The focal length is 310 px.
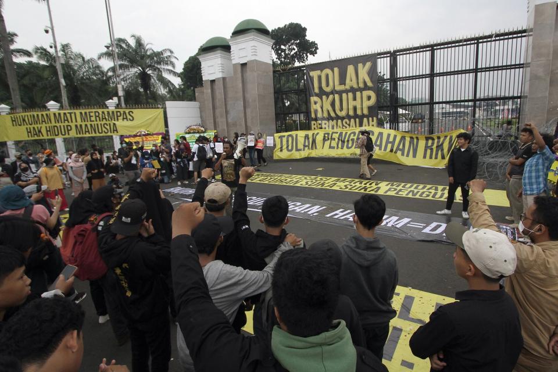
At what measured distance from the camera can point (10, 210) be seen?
3.65m

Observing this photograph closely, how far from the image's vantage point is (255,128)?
1666cm

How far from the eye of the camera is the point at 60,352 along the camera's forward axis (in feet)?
3.71

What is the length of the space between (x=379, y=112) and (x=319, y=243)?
13.3 meters

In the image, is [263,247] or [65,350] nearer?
[65,350]

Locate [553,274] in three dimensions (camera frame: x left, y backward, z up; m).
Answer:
(-1.61, -1.82, -0.52)

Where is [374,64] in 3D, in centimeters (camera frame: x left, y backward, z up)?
(-414, -1353, 528)

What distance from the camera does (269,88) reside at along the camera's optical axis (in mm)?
16719

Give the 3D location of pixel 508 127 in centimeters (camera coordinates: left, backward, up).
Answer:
(-791, -1072, 202)

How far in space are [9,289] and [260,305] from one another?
54.1 inches

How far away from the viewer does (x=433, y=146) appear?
1120 cm

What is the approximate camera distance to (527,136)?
5.16 metres

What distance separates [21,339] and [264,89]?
16438 millimetres

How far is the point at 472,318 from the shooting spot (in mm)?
1493

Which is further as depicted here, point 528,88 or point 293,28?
point 293,28

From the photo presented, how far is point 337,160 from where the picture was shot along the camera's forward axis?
45.7 ft

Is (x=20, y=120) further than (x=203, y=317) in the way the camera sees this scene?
Yes

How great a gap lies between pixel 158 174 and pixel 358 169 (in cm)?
769

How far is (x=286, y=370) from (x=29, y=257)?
261 centimetres

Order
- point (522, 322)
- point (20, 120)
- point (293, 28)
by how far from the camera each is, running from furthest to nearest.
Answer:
1. point (293, 28)
2. point (20, 120)
3. point (522, 322)

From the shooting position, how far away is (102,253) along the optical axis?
2430 mm

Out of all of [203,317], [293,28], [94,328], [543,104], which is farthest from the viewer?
[293,28]

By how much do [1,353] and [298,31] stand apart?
5282 centimetres
